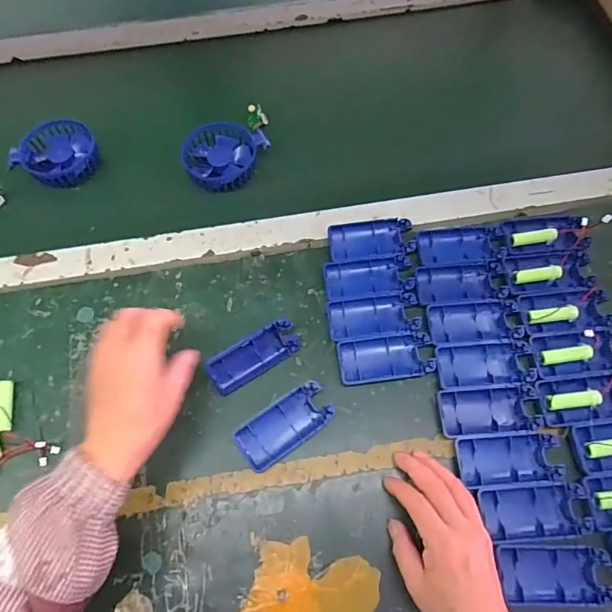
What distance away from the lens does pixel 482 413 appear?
0.455 meters

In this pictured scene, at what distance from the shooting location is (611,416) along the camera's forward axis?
0.447 metres

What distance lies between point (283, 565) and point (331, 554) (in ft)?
0.140

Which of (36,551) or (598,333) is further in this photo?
(598,333)

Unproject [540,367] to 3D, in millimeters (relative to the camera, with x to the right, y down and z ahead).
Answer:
(232, 61, 467)

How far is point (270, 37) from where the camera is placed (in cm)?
71.2

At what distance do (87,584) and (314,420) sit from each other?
0.221 meters

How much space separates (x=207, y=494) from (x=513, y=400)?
0.304 metres

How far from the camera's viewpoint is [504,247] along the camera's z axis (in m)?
0.516

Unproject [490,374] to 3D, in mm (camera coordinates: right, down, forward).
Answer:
(183, 68, 467)

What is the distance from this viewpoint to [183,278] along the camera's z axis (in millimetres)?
523

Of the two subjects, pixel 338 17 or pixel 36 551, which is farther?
pixel 338 17

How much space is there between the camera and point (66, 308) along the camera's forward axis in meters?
0.511

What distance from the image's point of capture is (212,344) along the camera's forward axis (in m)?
0.496

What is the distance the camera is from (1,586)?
12.04 inches

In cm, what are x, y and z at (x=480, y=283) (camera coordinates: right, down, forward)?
(18.6, -2.4, 50.4)

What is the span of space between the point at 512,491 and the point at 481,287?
0.662 ft

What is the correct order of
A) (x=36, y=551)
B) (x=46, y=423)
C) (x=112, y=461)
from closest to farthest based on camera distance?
(x=36, y=551), (x=112, y=461), (x=46, y=423)

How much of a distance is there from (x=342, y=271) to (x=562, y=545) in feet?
1.062

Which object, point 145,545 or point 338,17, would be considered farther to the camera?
point 338,17

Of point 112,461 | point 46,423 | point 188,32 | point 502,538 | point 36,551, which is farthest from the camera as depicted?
point 188,32

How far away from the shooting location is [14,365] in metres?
0.487

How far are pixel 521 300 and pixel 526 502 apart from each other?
19.7cm
